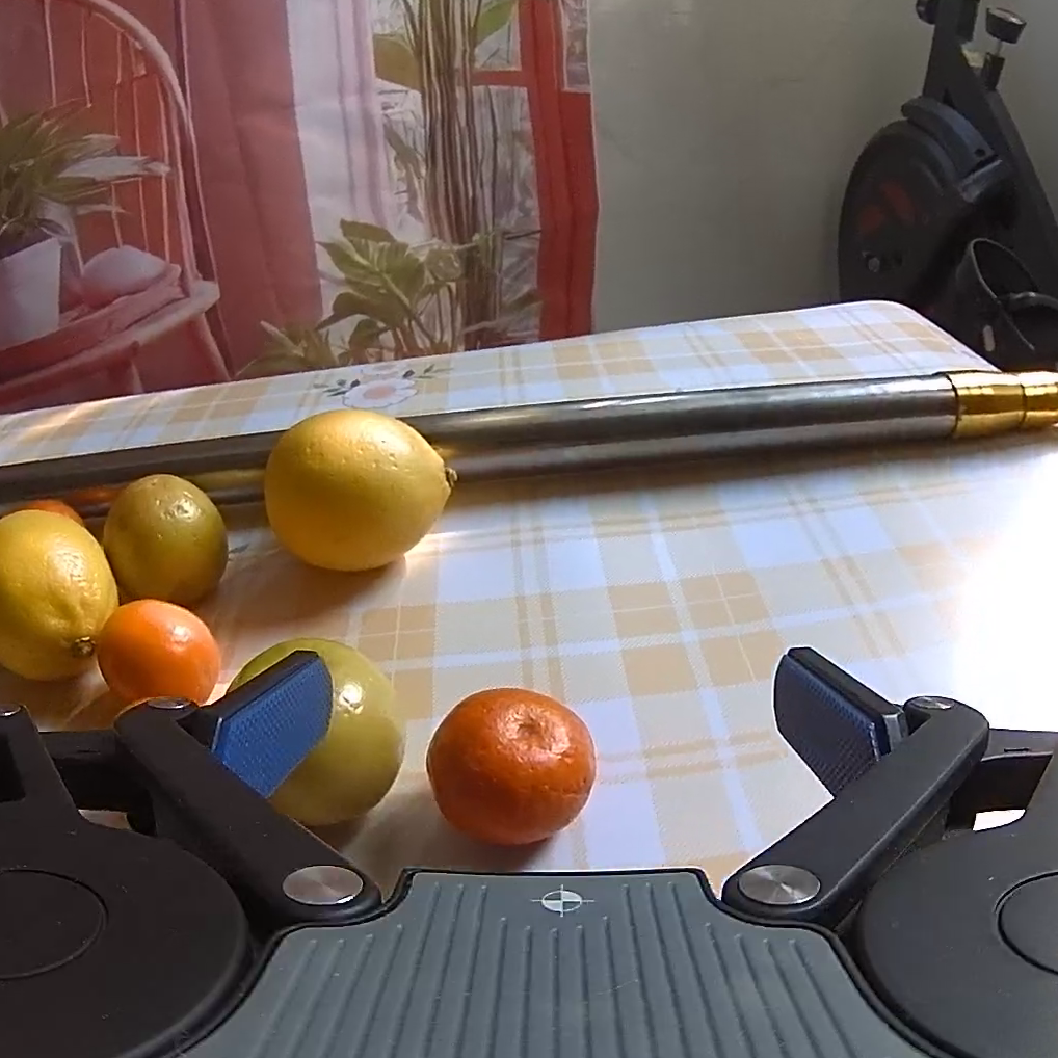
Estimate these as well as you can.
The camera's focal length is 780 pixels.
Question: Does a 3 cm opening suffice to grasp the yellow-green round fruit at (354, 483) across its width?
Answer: No.

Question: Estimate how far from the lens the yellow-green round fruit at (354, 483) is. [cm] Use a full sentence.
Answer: The yellow-green round fruit at (354, 483) sits 24.3 cm from the camera.

